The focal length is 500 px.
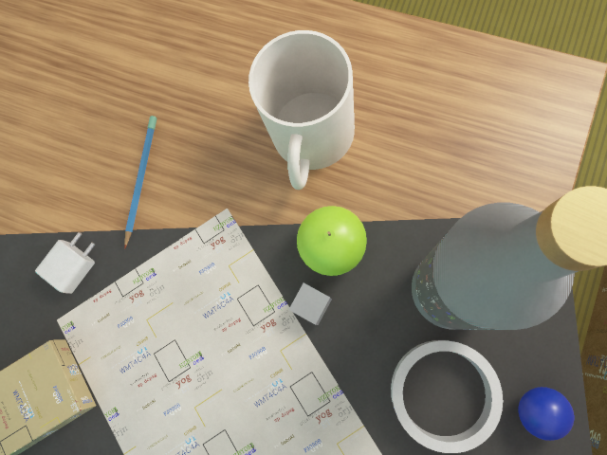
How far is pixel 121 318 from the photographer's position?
50.9 cm

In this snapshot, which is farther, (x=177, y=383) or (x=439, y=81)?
(x=439, y=81)

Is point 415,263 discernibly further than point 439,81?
No

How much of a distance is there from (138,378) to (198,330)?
0.07 m

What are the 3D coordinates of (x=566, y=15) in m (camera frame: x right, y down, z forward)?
(0.636, -0.512, 1.211)

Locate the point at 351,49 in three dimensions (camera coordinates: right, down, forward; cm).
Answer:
(5.2, -19.2, 54.0)

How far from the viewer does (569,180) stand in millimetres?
486

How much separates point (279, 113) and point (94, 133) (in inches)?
8.21

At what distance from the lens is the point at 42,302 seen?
52.2 cm

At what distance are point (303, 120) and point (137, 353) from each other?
11.42 inches

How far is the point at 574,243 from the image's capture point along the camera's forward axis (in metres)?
0.18

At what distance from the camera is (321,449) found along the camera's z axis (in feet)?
1.52

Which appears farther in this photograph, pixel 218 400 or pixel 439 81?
pixel 439 81

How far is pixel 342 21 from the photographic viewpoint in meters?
0.55

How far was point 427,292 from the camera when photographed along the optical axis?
378 mm

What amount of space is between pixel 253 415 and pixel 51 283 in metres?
0.24

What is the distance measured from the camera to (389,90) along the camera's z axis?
526 millimetres

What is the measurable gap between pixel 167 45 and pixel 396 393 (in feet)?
1.46

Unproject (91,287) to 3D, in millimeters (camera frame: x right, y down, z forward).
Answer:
(-220, 62, 520)

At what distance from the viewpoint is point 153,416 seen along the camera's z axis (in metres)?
0.49

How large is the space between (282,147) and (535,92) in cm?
26.4
